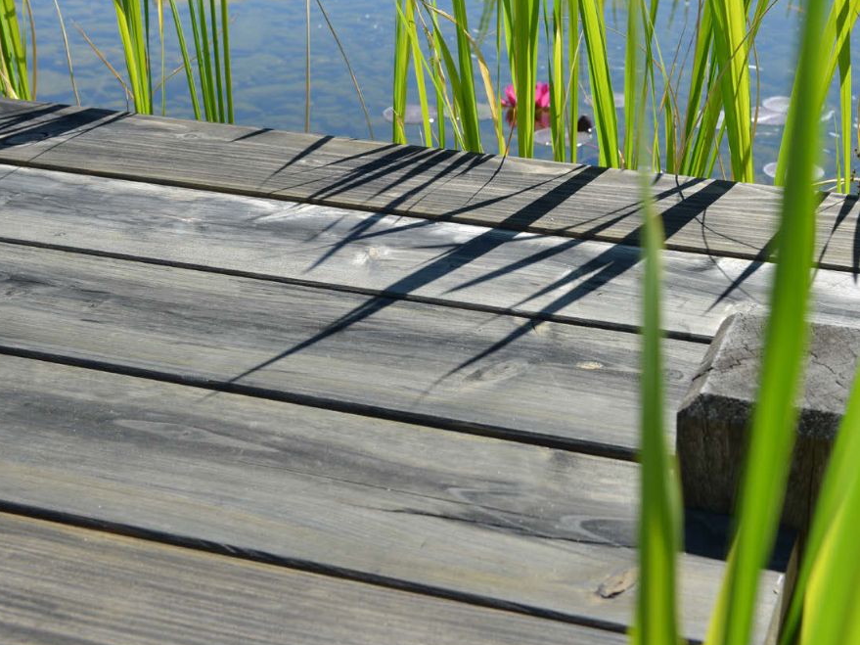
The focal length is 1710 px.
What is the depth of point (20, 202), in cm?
181.2
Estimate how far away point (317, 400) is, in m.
1.461
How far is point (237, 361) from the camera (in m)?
1.514
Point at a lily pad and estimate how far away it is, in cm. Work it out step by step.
Pixel: (772, 171)
Edges: (763, 169), (822, 173)
Size in the image = √((822 − 763)² + (173 − 169)²) = 59 px
Physical size ≈ 10.6 cm
Depth = focal length × physical size / size in the image = 1710 × 10.6 / 59 = 307.2 cm
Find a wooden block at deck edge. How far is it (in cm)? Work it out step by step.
Pixel: (735, 407)
Edges: (684, 501), (840, 327)
Size in the image = √((840 − 684)² + (501 − 327)²) = 234 px
Physical size ≈ 18.1 cm
Depth = focal length × physical size / size in the image = 1710 × 18.1 / 234 = 132.3 cm
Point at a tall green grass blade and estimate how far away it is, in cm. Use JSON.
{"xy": [845, 49], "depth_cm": 185.0}
